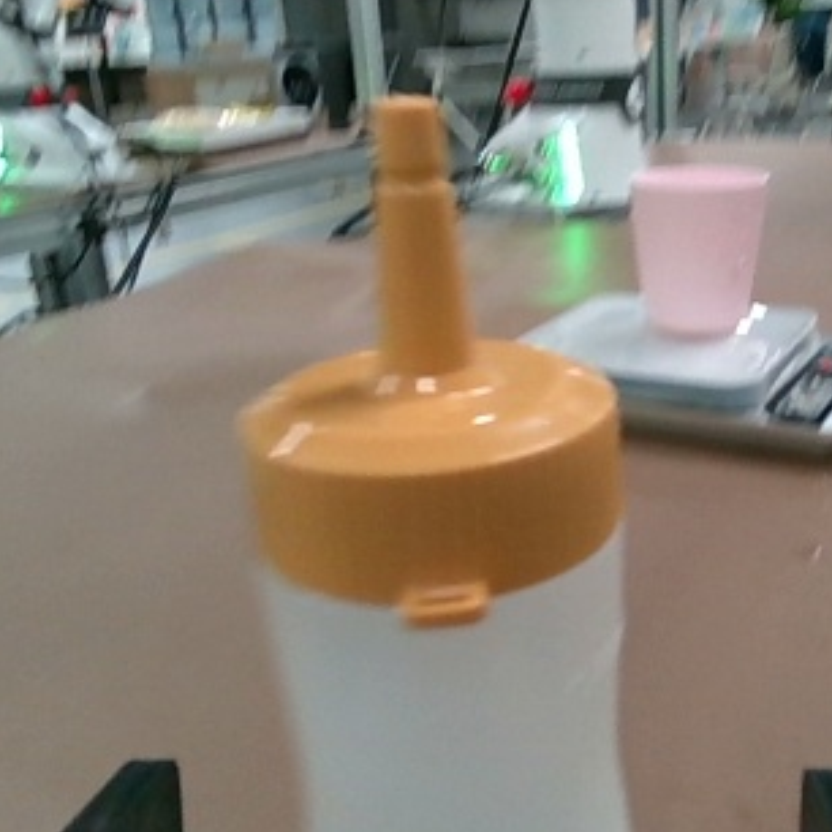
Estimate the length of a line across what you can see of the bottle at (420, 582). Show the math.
Real span ≈ 4.7 cm
Edges: (259, 595), (620, 566)
Span in the image = sqrt((620 - 259)^2 + (595 - 566)^2) = 362 px
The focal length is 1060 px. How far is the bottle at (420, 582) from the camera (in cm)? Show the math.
Depth = focal length * real span / span in the image = 1060 * 4.7 / 362 = 13.8 cm
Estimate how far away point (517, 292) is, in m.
0.847
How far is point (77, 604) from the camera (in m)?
0.408
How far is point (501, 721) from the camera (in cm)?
13.1
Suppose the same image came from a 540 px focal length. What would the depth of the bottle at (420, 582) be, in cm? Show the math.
Depth = focal length * real span / span in the image = 540 * 4.7 / 362 = 7.0 cm
